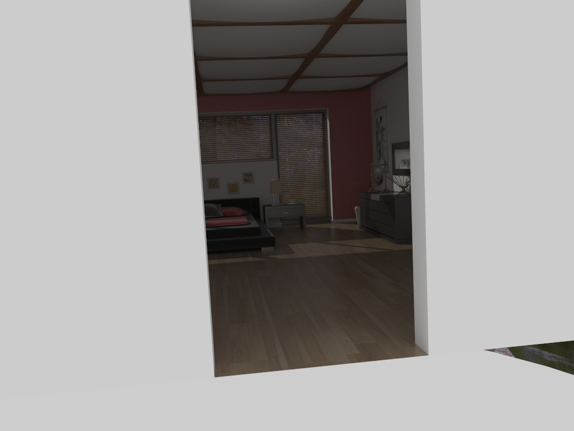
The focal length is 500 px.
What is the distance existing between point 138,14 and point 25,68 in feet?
1.97

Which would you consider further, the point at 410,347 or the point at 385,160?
the point at 385,160

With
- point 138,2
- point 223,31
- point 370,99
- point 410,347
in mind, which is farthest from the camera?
point 370,99

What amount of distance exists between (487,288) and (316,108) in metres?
6.66

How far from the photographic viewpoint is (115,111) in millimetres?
2465

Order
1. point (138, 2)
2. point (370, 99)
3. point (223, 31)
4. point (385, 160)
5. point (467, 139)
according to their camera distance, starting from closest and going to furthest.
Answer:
point (138, 2)
point (467, 139)
point (223, 31)
point (385, 160)
point (370, 99)

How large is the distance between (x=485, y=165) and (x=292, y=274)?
267cm

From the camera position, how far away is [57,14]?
7.85 ft

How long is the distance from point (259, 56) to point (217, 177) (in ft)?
11.0

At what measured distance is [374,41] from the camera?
513cm

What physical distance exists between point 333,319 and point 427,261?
1.02 m

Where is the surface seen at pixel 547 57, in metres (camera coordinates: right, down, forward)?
(1.43, -0.87, 2.73)

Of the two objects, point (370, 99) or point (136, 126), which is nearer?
point (136, 126)

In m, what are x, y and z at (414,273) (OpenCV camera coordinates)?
(0.75, 0.34, 2.94)

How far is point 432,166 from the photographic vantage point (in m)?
2.71

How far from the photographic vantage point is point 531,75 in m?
2.73

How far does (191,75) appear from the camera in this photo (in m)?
2.50

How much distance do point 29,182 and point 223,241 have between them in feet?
13.3

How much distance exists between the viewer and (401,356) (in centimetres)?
281

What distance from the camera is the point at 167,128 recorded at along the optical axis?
2.51 meters

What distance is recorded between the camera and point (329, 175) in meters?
9.26

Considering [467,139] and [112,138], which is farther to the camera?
[467,139]

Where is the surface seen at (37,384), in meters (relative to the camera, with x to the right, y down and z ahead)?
(-1.27, 0.86, 2.54)
